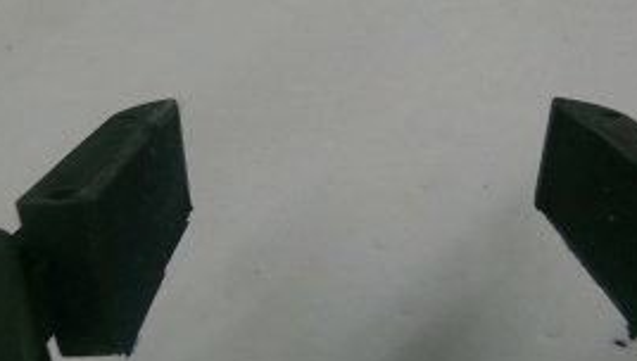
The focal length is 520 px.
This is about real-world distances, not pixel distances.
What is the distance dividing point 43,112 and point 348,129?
0.507 ft

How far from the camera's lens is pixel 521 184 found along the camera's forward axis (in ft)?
0.49

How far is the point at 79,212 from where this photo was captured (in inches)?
2.87

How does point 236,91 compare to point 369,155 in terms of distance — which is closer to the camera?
point 369,155

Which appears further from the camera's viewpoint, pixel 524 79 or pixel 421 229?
pixel 524 79

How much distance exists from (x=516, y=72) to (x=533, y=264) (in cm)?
7.3

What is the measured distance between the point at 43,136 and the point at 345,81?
0.461 ft

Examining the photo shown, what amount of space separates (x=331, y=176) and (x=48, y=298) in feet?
0.36

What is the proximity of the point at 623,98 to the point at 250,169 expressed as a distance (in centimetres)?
12.6

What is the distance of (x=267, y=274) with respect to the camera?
0.16 metres

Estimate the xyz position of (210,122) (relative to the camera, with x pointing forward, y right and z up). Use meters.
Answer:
(0.208, -0.043, 0.023)

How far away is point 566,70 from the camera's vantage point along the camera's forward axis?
17.0 centimetres

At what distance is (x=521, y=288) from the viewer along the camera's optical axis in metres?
0.13

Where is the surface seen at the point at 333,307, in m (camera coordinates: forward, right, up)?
(0.146, 0.005, -0.036)

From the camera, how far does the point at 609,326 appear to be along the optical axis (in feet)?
0.40

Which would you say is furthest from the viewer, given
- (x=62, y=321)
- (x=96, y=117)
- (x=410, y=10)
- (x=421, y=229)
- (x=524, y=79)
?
(x=96, y=117)

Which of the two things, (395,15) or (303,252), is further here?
(395,15)

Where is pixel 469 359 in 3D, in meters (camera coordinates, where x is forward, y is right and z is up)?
(0.128, 0.038, -0.045)

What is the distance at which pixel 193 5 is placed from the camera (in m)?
0.27

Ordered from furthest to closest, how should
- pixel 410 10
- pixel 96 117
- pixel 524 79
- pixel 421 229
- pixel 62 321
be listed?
pixel 96 117, pixel 410 10, pixel 524 79, pixel 421 229, pixel 62 321

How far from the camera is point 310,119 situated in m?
0.19

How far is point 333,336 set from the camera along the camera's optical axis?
0.464ft

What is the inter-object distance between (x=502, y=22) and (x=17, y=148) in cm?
21.5
